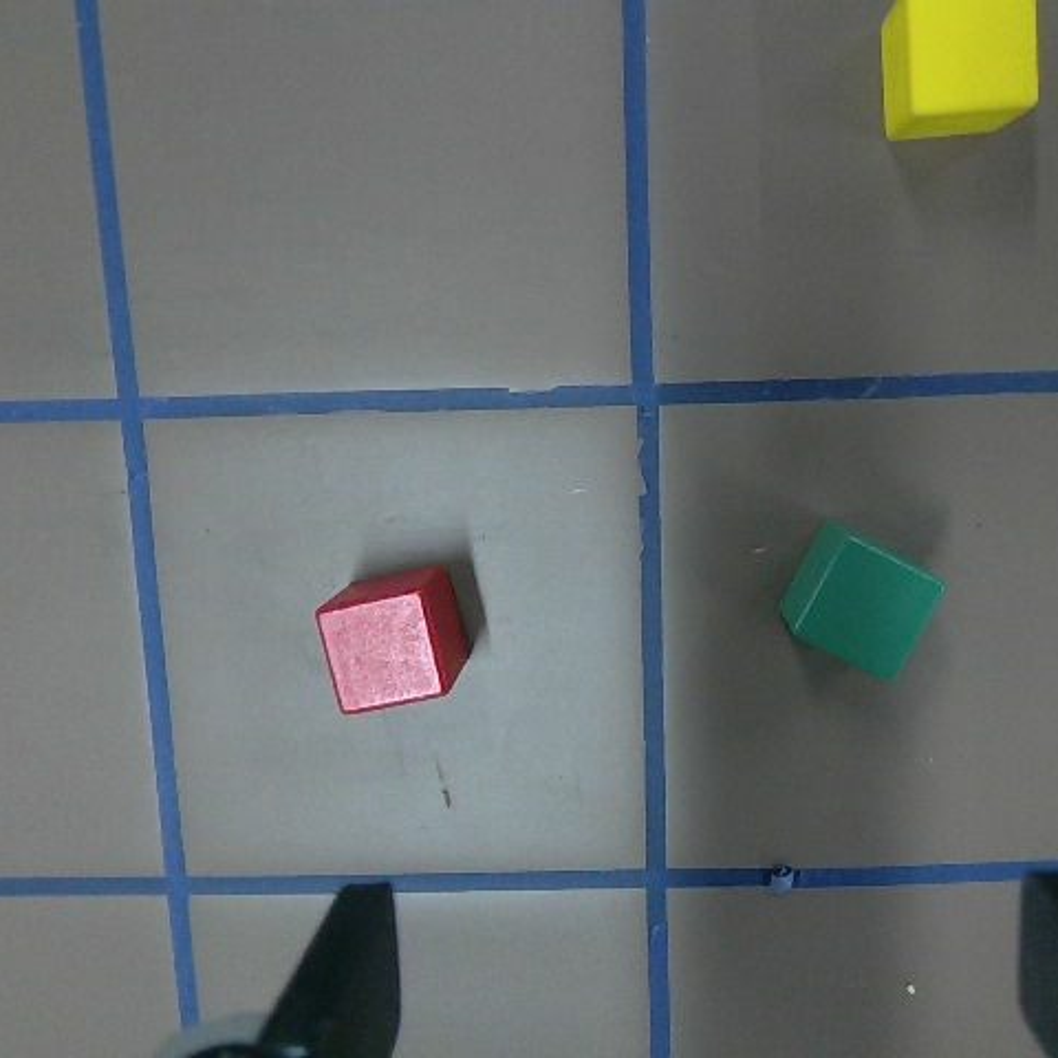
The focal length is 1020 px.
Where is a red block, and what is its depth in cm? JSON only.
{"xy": [391, 638], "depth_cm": 43.8}
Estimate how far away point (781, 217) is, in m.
0.452
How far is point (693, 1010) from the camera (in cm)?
52.0
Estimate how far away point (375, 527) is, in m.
0.481
